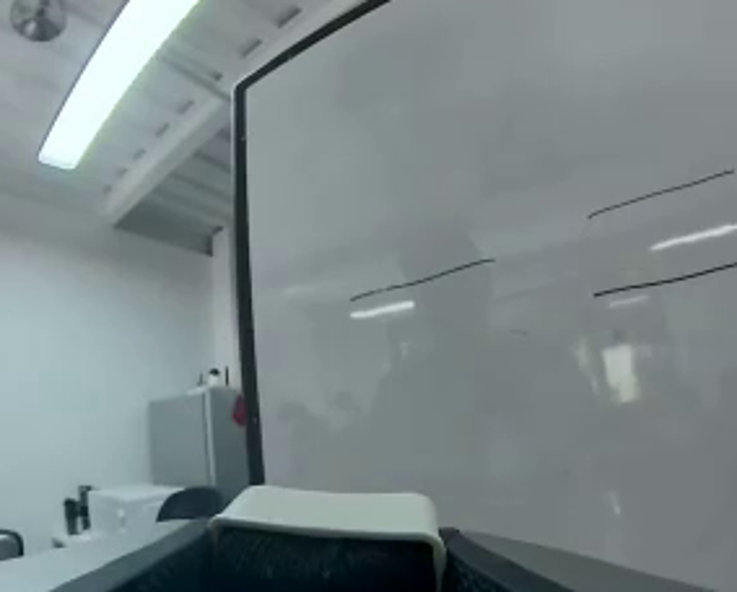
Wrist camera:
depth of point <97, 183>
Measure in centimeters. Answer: It's about 230 cm away.
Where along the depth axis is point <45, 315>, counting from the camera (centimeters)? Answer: It's about 192 cm away.
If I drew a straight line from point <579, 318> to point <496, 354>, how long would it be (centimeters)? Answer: That's roughly 7 cm.
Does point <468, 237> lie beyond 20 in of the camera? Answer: no
